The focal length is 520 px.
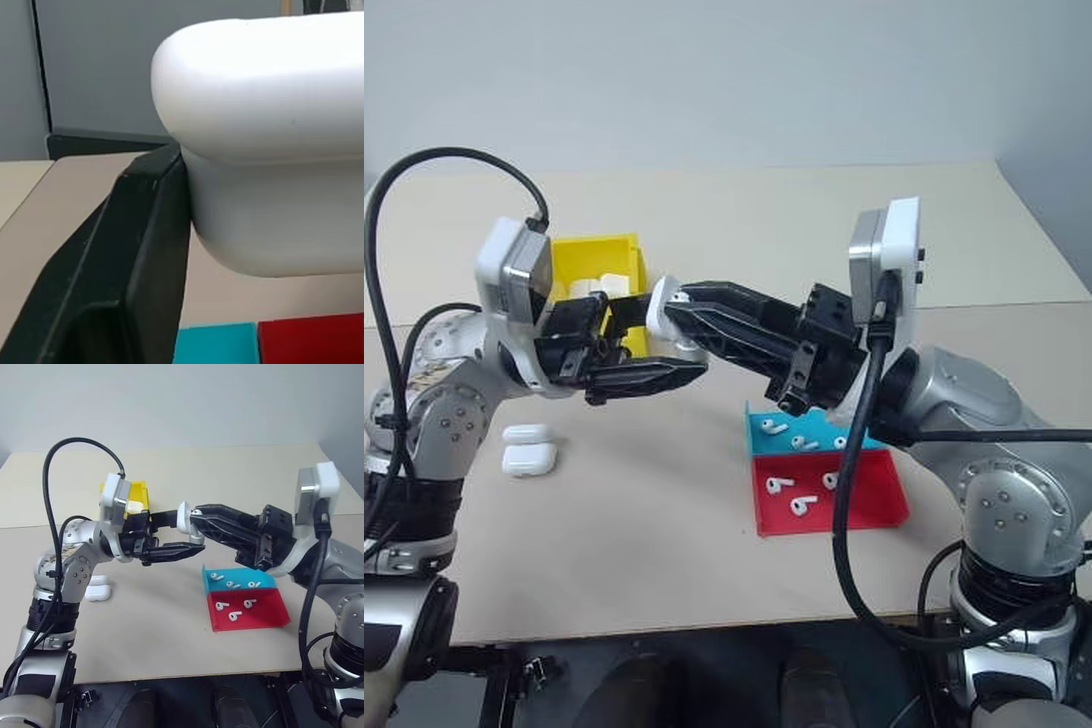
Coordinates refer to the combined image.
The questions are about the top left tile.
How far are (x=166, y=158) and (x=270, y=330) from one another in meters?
0.273

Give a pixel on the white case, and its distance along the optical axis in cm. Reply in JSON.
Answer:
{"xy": [330, 139], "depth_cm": 7.1}

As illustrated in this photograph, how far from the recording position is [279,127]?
7.1cm

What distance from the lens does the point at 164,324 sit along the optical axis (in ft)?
0.256

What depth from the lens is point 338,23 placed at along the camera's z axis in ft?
0.228

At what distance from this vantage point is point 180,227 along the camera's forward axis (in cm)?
9.1

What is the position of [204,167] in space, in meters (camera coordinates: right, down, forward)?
(0.004, -0.002, 0.088)

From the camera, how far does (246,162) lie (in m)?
0.078

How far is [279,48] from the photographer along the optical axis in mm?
70

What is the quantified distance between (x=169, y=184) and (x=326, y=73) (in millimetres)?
31

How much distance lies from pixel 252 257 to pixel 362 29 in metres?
0.044

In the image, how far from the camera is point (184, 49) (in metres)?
0.073

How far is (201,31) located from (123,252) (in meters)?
0.033

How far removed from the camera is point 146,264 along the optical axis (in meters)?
0.070

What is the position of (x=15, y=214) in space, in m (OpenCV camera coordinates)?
(-0.171, 0.033, 0.590)
